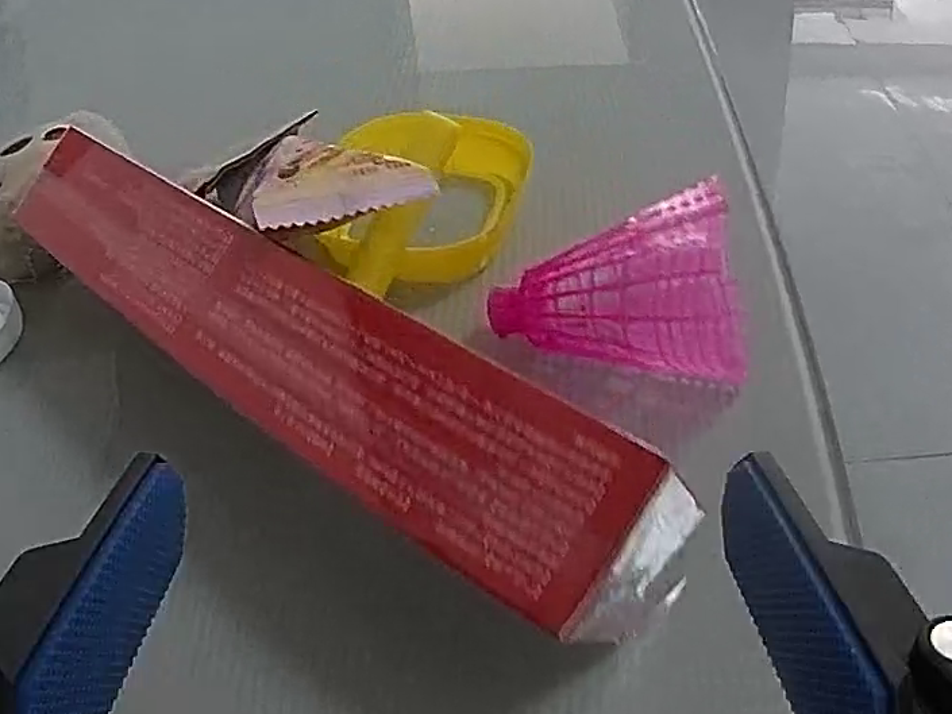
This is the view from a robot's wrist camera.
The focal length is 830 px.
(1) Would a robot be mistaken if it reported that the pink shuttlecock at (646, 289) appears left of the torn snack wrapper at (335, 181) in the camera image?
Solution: Yes.
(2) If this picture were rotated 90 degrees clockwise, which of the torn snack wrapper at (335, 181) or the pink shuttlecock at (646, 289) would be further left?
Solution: The pink shuttlecock.
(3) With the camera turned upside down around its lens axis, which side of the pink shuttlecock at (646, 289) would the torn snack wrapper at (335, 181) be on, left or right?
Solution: Right.
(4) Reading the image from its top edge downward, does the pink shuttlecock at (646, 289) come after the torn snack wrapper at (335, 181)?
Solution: Yes.
